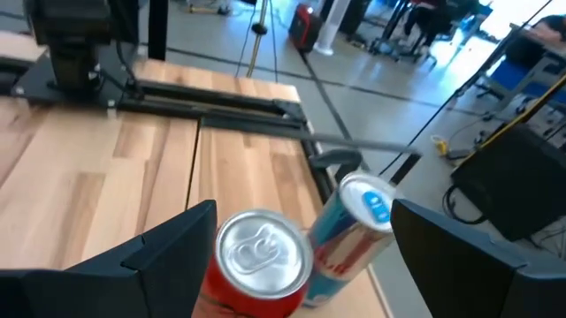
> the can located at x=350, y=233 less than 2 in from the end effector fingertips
Nope.
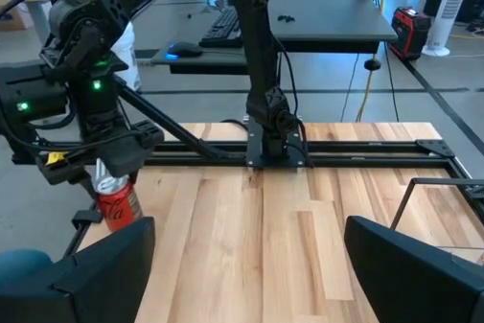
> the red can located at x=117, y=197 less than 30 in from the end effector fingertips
Yep.
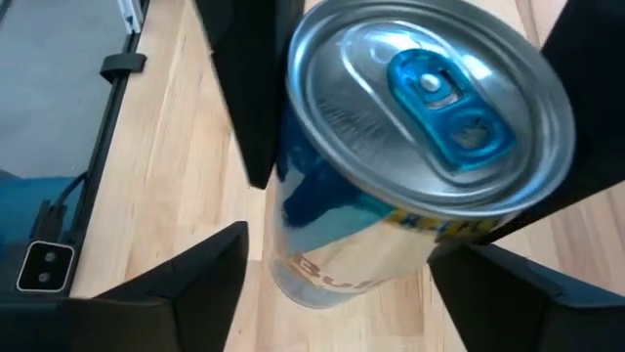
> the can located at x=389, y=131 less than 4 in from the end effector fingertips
Yep.
